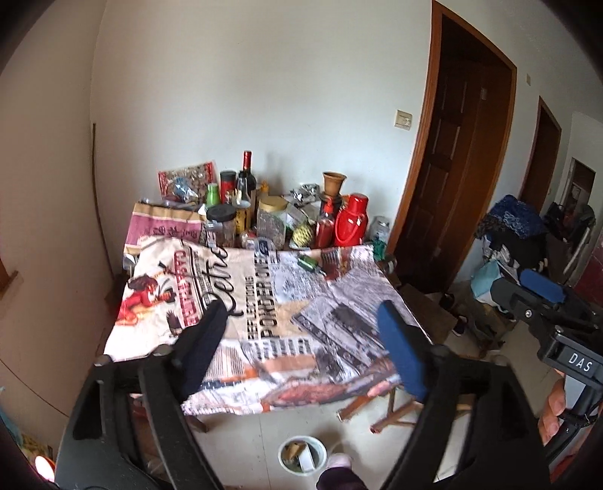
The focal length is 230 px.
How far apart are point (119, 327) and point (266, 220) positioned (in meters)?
0.519

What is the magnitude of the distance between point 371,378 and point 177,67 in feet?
3.863

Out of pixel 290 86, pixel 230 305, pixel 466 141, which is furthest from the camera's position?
pixel 466 141

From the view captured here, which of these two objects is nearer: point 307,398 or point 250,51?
point 307,398

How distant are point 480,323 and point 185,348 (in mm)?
1961

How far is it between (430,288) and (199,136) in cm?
208.4

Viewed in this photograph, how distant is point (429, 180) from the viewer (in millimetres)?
1731

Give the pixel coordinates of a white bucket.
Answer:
[302,458]

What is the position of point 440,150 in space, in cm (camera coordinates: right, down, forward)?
(114.6, -76.7, 155.0)

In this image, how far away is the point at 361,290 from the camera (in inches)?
24.73

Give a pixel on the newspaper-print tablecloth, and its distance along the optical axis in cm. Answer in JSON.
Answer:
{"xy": [263, 313], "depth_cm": 52.1}

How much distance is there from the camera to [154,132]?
2.359 feet

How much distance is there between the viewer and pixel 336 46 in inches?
26.38

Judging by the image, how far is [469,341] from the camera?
4.170 ft

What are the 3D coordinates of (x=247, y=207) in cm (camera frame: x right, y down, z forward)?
(-17.9, -11.6, 74.4)

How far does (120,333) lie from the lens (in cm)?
37.9

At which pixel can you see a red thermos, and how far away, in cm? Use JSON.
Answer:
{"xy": [350, 225], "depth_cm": 72.7}

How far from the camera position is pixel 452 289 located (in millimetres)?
1683

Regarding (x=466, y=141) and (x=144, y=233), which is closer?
(x=144, y=233)

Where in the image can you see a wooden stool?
(396, 408)

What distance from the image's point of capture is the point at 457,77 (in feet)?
3.815
